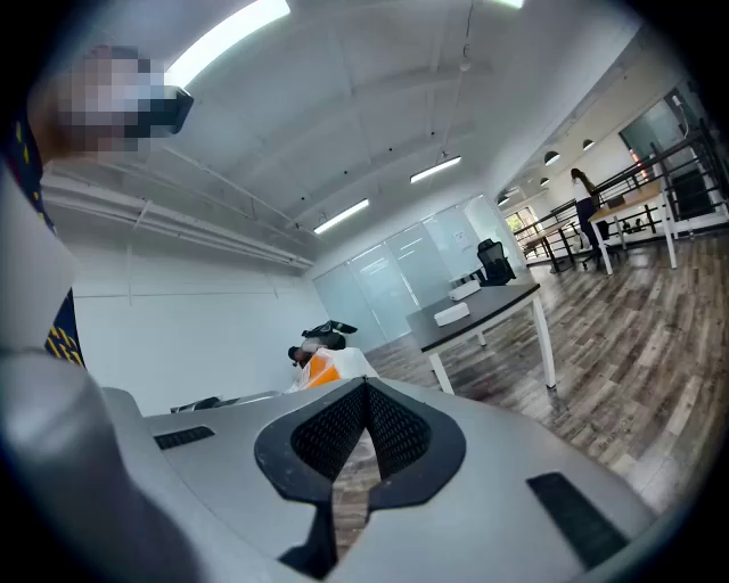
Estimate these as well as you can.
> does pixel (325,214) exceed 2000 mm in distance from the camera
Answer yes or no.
Yes.
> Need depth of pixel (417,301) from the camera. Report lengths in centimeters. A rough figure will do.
399 cm.
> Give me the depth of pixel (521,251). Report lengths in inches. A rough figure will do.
Approximately 136 in.
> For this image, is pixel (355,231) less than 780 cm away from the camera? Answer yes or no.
Yes.
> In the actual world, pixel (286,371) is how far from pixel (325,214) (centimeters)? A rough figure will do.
Somewhere around 336 cm.
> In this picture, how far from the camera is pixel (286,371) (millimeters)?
The depth is 2414 mm.
